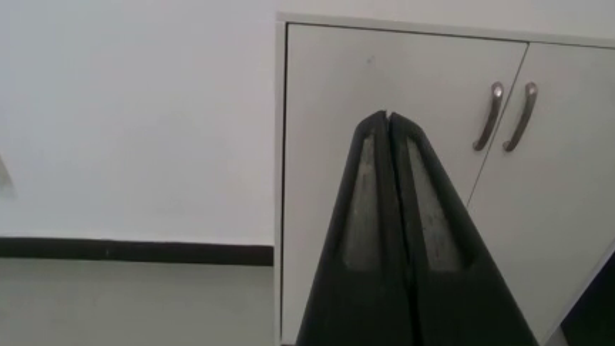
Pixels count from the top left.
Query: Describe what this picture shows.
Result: A dark two-fingered gripper points toward a white cabinet with two curved metal handles, beside a plain pale wall with a dark baseboard.
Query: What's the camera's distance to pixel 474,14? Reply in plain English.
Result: It's roughly 42.3 cm from the lens.
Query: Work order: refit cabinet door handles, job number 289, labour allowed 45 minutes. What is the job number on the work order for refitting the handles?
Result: Job number 289.
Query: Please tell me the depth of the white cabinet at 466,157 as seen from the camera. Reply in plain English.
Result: It's roughly 51.3 cm from the lens.
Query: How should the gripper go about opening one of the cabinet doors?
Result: Grip its curved handle securely and pull slowly, leaving room for the door to swing.
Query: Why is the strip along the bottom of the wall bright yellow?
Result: It isn't yellow; it's dark, almost black.
